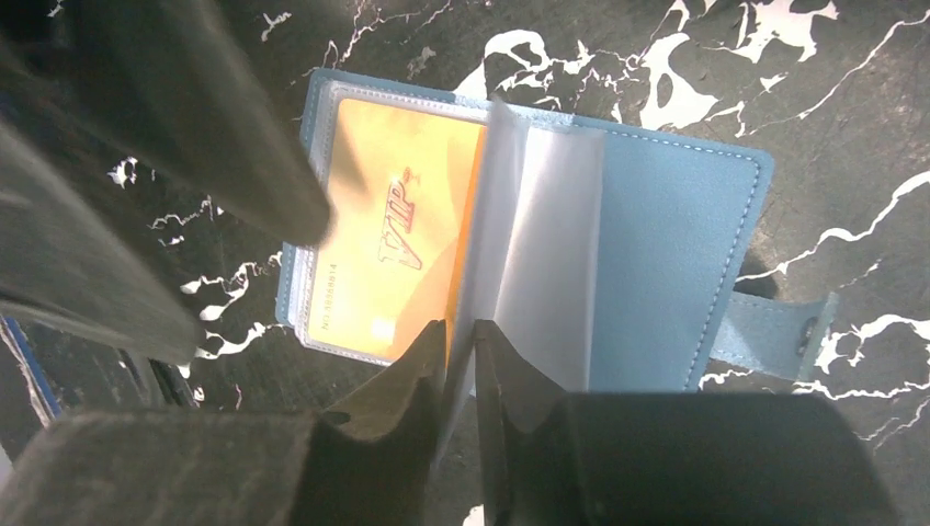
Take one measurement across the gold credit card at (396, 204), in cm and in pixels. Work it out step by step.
True size: about 8.6 cm
Edge pixels: (372, 354), (412, 110)
Apparent size = sqrt((412 - 372)^2 + (354 - 110)^2) = 247 px
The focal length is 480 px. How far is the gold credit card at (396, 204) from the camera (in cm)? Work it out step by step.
Depth = focal length * true size / apparent size = 480 * 8.6 / 247 = 16.7 cm
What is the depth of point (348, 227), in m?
0.166
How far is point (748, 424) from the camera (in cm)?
3.2
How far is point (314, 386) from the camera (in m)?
0.204
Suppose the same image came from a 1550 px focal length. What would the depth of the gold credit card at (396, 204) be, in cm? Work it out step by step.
Depth = focal length * true size / apparent size = 1550 * 8.6 / 247 = 54.0 cm
